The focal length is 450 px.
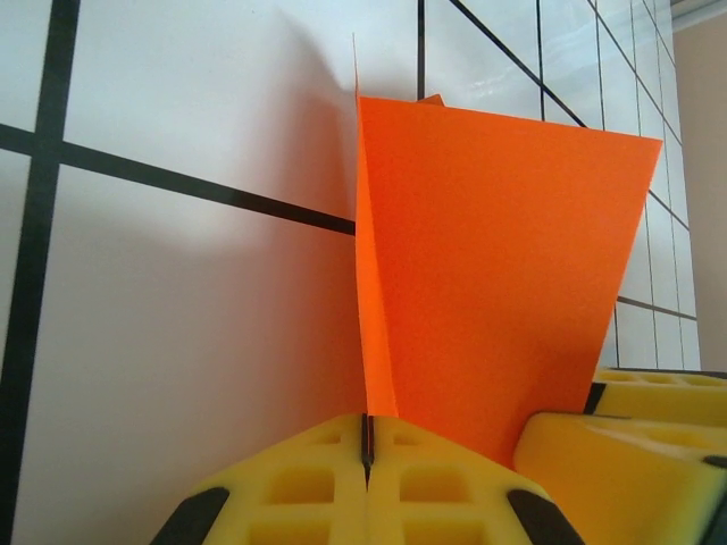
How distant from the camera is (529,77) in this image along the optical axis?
216mm

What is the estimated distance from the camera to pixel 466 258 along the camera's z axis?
105 mm

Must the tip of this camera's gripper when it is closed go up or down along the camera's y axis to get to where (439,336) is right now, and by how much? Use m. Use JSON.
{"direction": "up", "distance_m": 0.019}

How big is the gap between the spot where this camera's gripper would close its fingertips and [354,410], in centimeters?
2.4

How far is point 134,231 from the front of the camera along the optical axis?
0.268ft

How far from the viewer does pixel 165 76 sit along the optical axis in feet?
0.29

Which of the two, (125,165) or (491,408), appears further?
(491,408)

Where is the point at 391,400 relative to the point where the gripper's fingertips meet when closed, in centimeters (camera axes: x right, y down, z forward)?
(0.6, -0.3, 1.8)

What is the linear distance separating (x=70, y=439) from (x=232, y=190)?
0.06 m

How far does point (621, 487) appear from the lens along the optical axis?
0.09 metres

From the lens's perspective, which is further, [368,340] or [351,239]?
[351,239]

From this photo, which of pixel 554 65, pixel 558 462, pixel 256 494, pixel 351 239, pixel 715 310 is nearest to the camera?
pixel 256 494

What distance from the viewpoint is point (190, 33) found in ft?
0.30

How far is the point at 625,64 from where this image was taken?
357 millimetres

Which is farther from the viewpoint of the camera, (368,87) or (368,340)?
(368,87)

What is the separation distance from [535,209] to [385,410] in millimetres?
58

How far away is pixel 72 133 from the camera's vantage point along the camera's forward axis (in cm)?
7.6

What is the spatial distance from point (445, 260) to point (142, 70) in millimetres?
74

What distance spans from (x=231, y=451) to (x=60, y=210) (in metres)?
0.06

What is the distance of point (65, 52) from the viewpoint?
0.250 ft

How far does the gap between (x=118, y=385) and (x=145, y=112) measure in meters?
0.05

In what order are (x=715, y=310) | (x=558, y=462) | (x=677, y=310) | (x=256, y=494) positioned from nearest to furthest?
(x=256, y=494) < (x=558, y=462) < (x=677, y=310) < (x=715, y=310)

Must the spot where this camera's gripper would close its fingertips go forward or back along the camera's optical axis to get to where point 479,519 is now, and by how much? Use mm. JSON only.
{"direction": "back", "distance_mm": 36}

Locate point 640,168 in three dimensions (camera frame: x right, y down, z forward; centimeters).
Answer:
(6.1, -2.3, 9.8)

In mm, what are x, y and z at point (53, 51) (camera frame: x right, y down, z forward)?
(-52, -38, 75)

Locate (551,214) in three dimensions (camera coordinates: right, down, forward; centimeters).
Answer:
(4.3, -1.4, 10.1)
